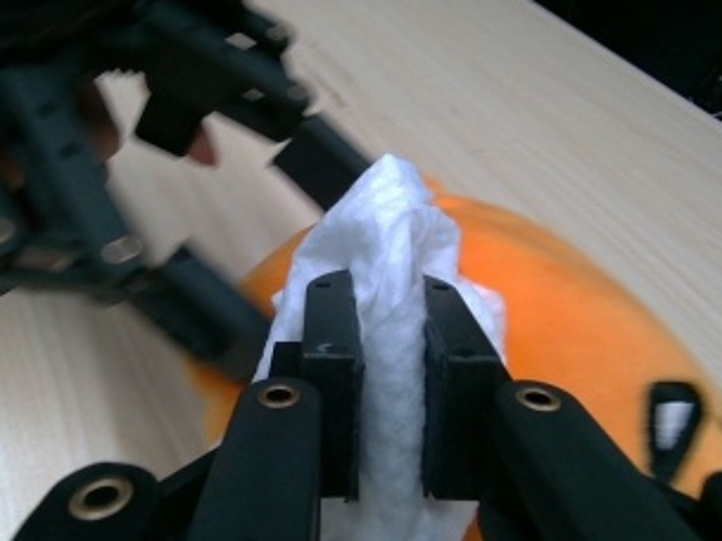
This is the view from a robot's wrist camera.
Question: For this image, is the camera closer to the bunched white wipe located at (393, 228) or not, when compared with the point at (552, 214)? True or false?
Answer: True

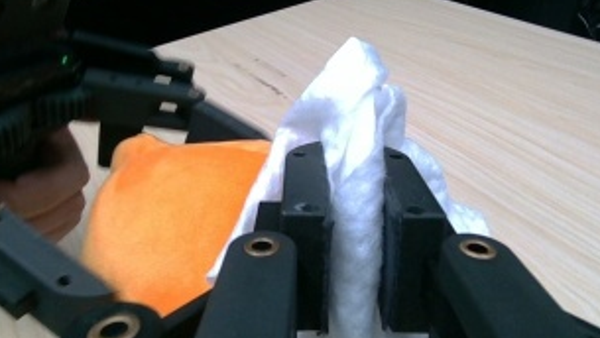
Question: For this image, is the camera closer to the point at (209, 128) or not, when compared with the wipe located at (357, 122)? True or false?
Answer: False

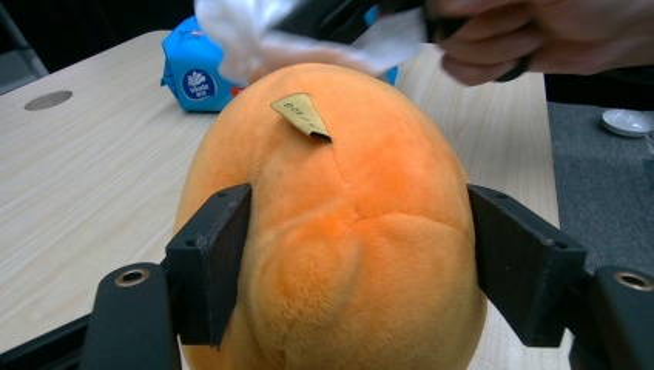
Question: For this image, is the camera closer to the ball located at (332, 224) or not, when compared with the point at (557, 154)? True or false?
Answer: True

